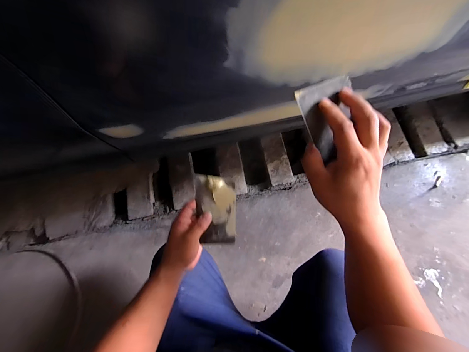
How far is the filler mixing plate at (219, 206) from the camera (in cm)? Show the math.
Opposite edges: (215, 176), (215, 243)
Real size ≈ 12.5 cm
Apparent size = 243 − 176 = 67 px
Focal length ≈ 220 px
Distance from the camera = focal length × real size / apparent size = 220 × 12.5 / 67 = 41.0 cm
